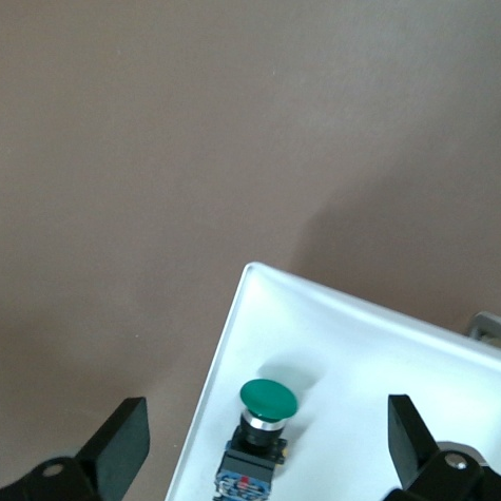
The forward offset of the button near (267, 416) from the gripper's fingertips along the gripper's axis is 75 mm.
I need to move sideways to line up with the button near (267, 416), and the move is 5 mm to the left.
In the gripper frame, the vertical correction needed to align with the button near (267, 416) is 46 mm down.
